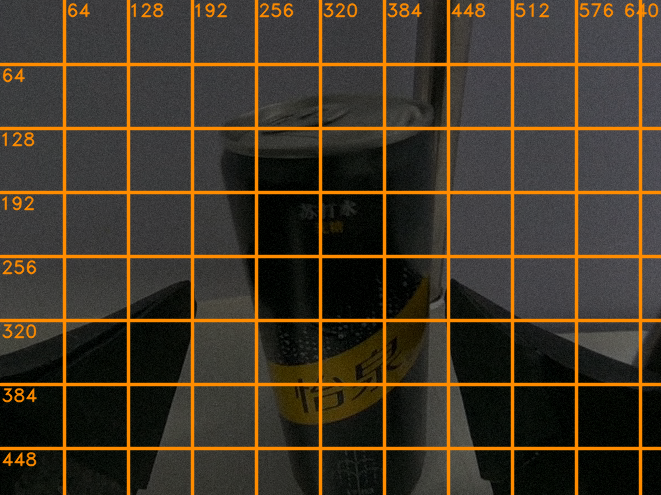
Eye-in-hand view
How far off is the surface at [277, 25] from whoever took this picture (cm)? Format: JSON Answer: {"answer_cm": 21.6}
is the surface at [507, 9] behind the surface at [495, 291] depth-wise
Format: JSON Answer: {"answer": false}
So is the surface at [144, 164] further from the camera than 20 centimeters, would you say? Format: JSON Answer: {"answer": true}
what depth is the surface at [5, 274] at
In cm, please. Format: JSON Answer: {"answer_cm": 29.0}
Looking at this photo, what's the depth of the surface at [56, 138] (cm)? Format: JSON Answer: {"answer_cm": 24.3}
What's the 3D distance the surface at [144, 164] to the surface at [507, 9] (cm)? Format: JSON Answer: {"answer_cm": 21.1}
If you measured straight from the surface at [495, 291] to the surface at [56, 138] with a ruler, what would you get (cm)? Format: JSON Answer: {"answer_cm": 29.4}
